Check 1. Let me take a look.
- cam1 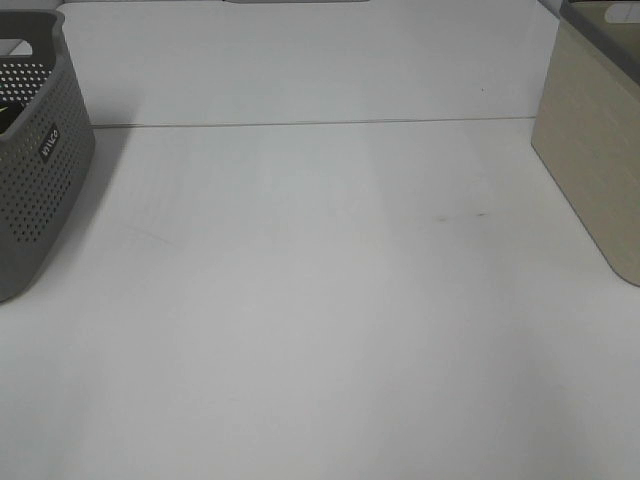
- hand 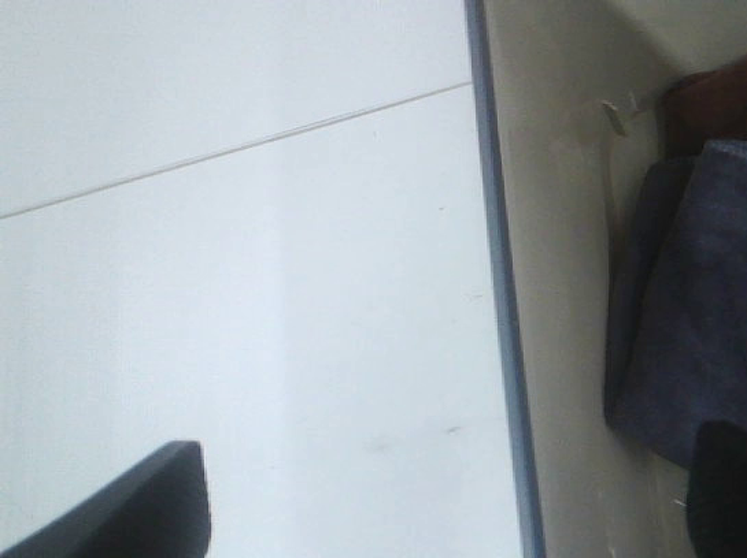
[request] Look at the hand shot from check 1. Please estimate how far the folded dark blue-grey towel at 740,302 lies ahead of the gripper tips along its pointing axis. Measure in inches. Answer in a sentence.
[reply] Counting only the direction the gripper points, the folded dark blue-grey towel at 740,302 is ahead of the jaw tips by 8.7 in.
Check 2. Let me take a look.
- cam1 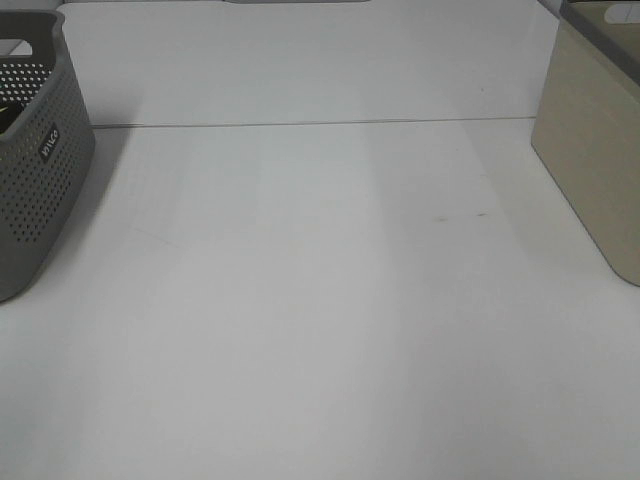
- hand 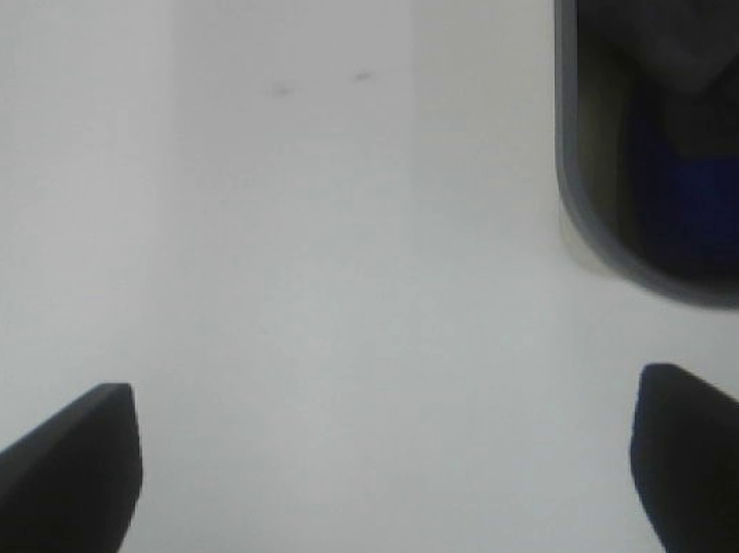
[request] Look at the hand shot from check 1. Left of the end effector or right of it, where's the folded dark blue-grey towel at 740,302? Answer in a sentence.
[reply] To line up with the folded dark blue-grey towel at 740,302, the gripper must shift right.
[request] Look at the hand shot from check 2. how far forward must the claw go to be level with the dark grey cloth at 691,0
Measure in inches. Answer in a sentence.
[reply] Projected onto the approach axis, the distance from the fingertips to the dark grey cloth at 691,0 comes to 11.7 in.
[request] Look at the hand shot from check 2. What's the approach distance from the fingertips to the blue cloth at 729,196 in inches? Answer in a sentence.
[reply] The forward offset of the blue cloth at 729,196 from the gripper's fingertips along the tool axis is 10.4 in.
